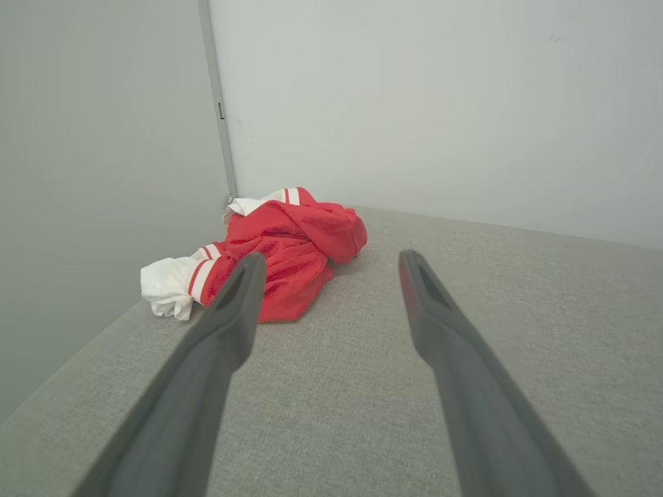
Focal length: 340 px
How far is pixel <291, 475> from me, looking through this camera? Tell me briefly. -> Roughly 8.0 inches.
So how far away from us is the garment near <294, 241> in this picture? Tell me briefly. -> 12.6 inches from the camera.
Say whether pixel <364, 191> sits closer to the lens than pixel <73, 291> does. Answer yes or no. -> No
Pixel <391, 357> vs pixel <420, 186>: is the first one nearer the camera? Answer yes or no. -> Yes
